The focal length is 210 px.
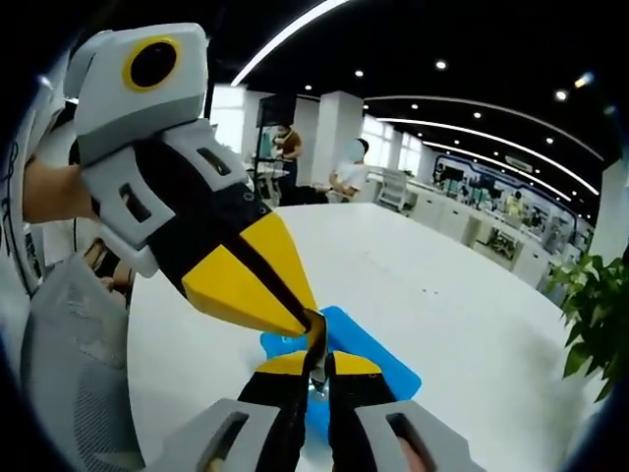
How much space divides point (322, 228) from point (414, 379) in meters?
0.572

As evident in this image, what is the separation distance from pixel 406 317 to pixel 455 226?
2.206 meters

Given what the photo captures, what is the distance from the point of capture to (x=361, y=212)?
0.958 meters

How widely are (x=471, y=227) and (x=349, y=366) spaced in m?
2.745

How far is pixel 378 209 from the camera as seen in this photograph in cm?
106.7

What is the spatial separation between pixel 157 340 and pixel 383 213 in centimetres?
102.0

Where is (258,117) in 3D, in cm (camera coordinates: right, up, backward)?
(-55.3, 122.8, -160.7)

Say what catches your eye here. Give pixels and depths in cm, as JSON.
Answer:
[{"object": "thin metal tweezers", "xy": [316, 343], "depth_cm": 8.7}]

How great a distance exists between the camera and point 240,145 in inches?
129.45

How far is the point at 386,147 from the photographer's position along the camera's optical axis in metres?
4.568

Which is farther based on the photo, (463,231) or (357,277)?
(463,231)

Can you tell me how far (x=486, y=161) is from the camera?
3772mm

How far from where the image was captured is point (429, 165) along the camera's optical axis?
494.1cm

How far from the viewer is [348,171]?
2087mm

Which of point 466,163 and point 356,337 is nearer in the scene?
point 356,337

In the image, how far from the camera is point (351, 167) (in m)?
2.085

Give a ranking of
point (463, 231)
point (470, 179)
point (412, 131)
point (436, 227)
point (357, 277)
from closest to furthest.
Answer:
1. point (357, 277)
2. point (463, 231)
3. point (436, 227)
4. point (470, 179)
5. point (412, 131)

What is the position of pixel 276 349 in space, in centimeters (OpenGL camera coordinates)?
(-5.0, -12.3, -22.8)
